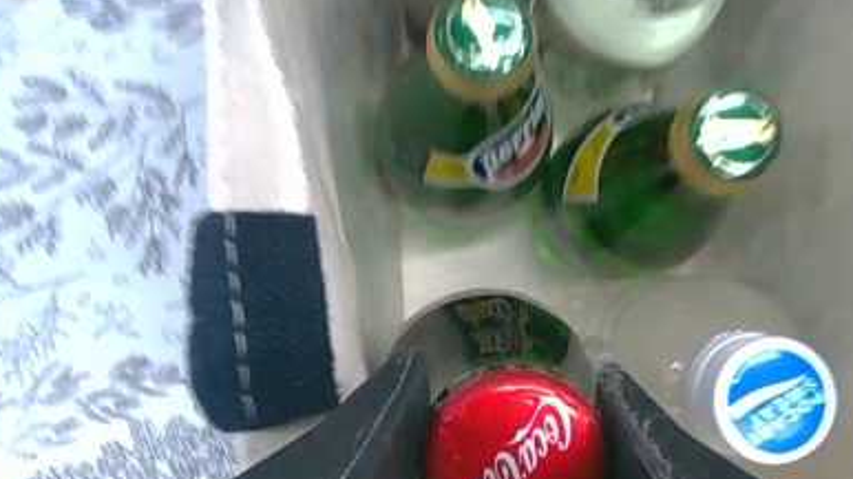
**Along the camera's left-right direction, which way would the Perrier-labelled bottle near (637, 188) have to move to get farther from the gold-rimmed green cap near (480, 45): right or left?**
Right.

**From the camera's view, is it untrue that the Perrier-labelled bottle near (637, 188) is not to the right of the gold-rimmed green cap near (480, 45)?**
Yes.

